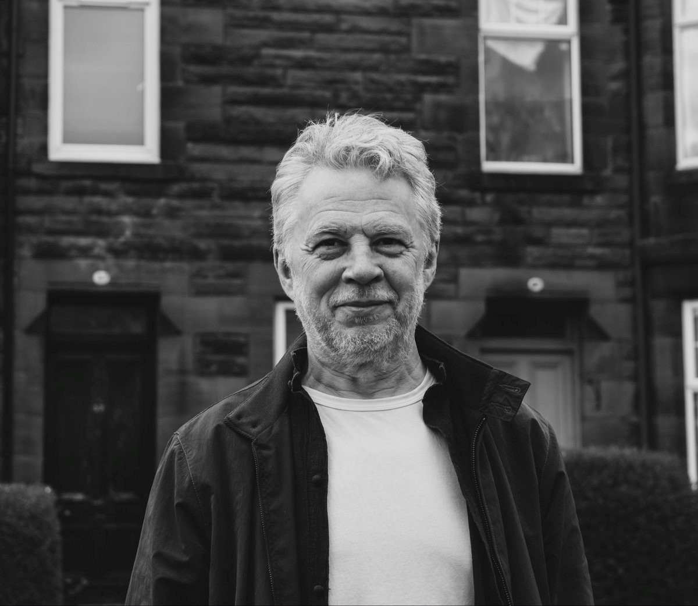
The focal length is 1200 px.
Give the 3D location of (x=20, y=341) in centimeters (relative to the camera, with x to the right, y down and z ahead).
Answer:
(-261, 30, 954)

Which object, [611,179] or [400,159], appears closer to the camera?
[400,159]

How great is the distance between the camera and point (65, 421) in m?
9.98

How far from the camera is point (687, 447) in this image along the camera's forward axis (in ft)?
33.5

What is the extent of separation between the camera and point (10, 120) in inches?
380

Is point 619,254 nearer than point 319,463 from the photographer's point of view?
No

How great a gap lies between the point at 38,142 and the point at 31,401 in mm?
2082

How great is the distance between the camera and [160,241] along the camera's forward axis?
980 centimetres

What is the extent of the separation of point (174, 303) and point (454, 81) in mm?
3063

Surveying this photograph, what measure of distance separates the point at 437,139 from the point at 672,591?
422 centimetres

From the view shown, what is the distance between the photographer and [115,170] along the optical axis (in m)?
9.76

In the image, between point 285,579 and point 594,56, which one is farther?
point 594,56

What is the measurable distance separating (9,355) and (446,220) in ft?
12.3

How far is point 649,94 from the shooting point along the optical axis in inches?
415

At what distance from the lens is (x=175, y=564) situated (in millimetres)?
2697

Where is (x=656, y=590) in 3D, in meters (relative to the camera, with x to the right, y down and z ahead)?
(2.07, 1.93, 8.11)

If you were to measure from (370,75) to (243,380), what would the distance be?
9.15 feet

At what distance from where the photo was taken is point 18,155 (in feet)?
31.8

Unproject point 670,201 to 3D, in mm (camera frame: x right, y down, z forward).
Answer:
(2773, -873, 10391)

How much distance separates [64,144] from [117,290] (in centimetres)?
130

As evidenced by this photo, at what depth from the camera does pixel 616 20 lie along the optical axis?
10.7 metres
